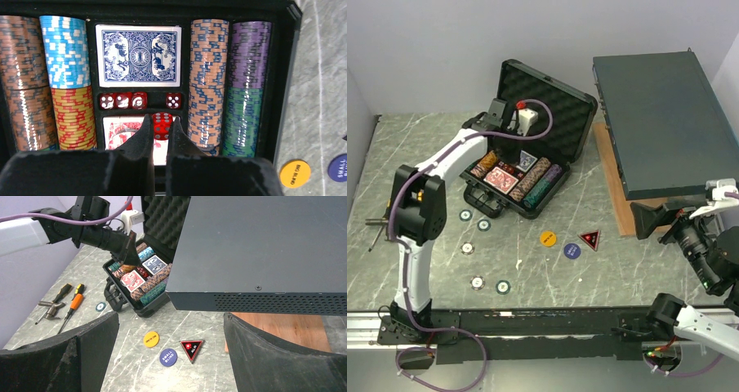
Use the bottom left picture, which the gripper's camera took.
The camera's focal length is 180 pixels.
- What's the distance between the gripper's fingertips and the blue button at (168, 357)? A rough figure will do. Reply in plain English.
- I estimate 14 inches.
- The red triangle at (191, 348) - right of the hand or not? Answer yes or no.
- Yes.
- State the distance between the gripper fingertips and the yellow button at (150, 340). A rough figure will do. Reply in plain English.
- Roughly 16 inches.
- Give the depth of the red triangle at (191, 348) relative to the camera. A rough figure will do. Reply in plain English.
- That's 19 inches.
